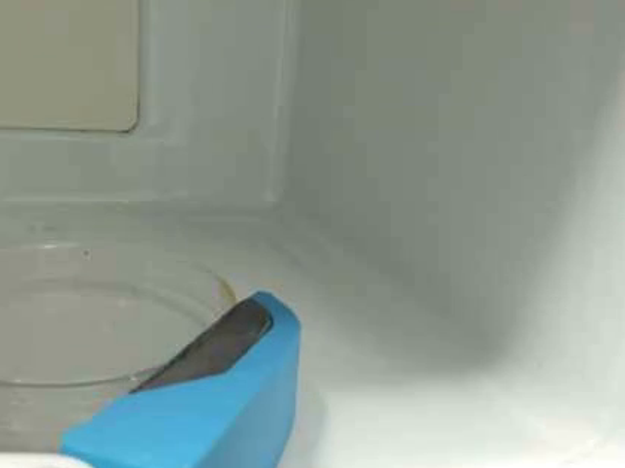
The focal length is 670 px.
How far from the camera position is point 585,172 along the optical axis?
186mm

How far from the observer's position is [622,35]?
0.176 m

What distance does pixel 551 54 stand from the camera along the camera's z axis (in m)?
0.196

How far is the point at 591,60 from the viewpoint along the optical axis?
184 millimetres

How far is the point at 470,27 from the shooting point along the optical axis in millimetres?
225

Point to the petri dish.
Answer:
(44,316)

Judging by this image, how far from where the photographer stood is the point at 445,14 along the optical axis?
23.6 cm

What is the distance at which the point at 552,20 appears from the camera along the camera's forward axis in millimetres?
196
